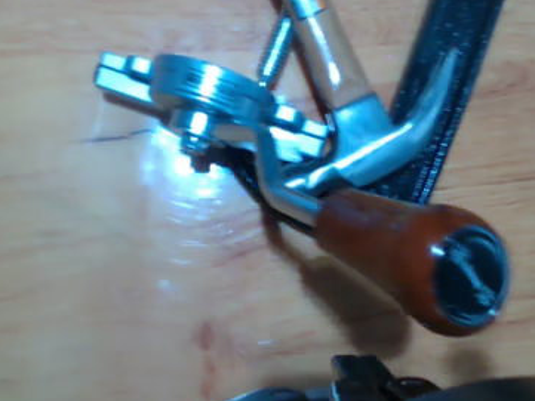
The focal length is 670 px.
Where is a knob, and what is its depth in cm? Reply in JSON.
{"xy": [427, 250], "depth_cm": 22.1}
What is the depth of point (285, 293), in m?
0.445
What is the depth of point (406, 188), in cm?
43.3
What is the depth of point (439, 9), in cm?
43.5
